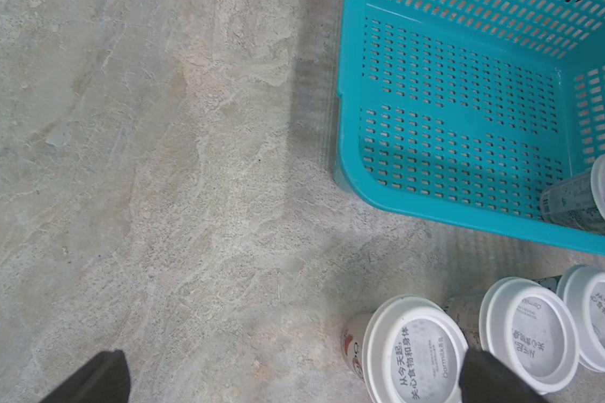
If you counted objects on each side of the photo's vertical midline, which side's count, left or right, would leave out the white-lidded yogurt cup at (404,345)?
Left.
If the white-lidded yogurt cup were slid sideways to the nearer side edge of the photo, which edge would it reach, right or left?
Right.
